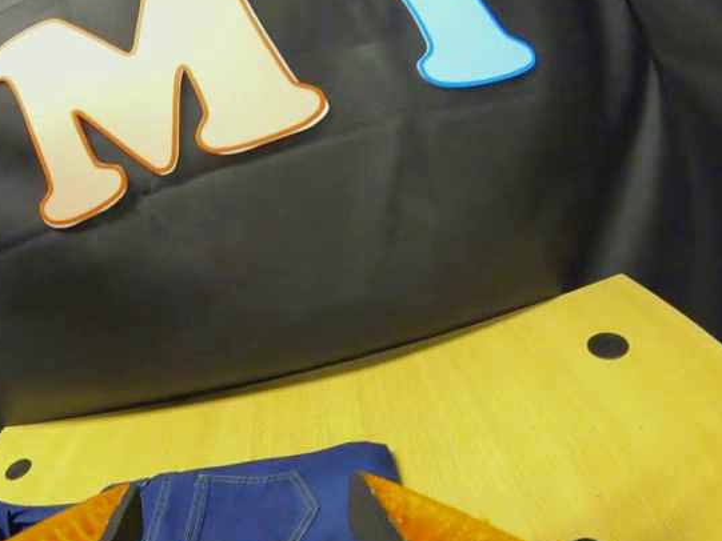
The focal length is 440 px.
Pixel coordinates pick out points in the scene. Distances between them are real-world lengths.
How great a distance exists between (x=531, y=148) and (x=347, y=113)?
0.27m

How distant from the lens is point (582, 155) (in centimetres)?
58.5

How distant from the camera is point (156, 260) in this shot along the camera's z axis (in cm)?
50.4

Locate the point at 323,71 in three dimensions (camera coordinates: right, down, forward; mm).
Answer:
(-29, -279, 479)

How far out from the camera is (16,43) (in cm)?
36.1

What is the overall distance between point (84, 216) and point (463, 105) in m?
0.52

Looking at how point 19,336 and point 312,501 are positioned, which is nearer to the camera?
point 312,501

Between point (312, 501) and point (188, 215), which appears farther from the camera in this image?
point (188, 215)

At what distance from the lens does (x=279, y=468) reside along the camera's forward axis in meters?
0.35

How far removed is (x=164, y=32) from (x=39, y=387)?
63.8cm

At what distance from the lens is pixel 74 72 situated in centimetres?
40.7

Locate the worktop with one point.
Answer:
[585, 441]

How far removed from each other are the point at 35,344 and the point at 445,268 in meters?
0.62

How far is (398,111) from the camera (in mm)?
509

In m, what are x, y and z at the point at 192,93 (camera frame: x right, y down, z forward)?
(-0.188, -0.252, 0.455)

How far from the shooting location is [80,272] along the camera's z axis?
484mm

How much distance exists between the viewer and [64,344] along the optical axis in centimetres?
50.8

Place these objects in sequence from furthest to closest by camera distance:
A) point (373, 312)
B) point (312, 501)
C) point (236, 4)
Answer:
1. point (373, 312)
2. point (236, 4)
3. point (312, 501)
